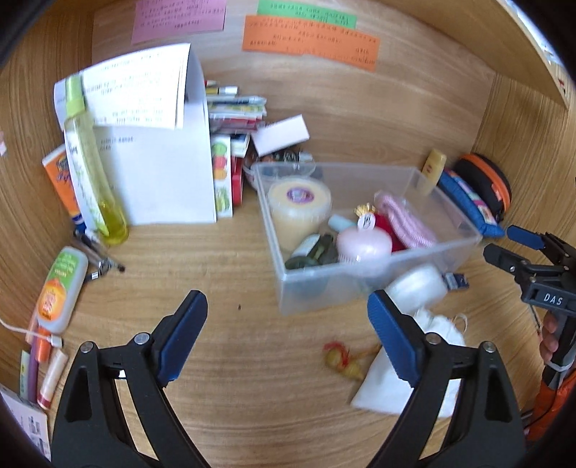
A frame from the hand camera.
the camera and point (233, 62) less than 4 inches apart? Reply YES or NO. NO
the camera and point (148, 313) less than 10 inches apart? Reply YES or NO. YES
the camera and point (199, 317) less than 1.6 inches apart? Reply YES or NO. NO
